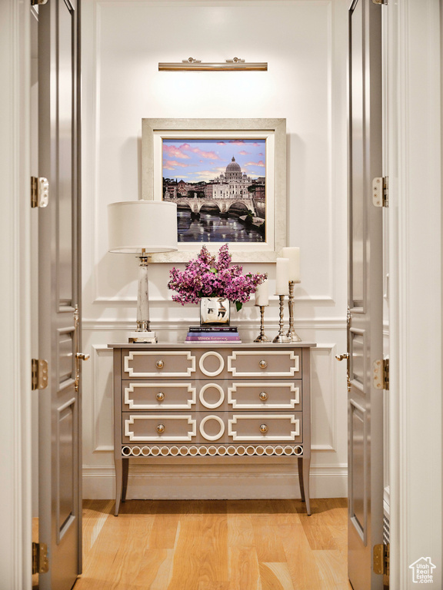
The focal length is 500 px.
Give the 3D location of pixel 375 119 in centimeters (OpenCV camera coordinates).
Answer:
(54, -61, 175)

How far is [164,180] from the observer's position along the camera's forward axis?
3195 millimetres

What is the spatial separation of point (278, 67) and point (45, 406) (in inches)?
100

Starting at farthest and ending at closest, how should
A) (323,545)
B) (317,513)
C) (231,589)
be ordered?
(317,513) > (323,545) > (231,589)

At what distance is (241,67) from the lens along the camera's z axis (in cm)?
314

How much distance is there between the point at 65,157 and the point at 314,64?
1.96m

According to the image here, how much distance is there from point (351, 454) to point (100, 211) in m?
2.09

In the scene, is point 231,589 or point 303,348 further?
point 303,348

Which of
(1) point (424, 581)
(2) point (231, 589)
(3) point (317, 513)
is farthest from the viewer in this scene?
(3) point (317, 513)

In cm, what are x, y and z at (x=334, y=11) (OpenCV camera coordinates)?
(71, -180, 319)

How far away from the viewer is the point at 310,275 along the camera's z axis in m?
3.21

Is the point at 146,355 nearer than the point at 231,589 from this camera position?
No

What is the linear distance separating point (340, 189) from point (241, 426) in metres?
1.60

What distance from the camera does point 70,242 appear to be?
2.05 metres

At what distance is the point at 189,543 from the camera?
2471mm

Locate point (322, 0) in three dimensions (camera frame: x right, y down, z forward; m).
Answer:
(0.64, -1.87, 3.19)

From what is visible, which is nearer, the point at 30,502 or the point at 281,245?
the point at 30,502

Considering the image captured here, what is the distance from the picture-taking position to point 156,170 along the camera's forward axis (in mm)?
3184

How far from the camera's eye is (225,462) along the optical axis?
3123mm

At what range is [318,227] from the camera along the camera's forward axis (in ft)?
10.6

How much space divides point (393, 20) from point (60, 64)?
1180mm

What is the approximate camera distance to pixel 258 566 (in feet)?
7.35

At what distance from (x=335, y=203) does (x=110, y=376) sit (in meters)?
1.80
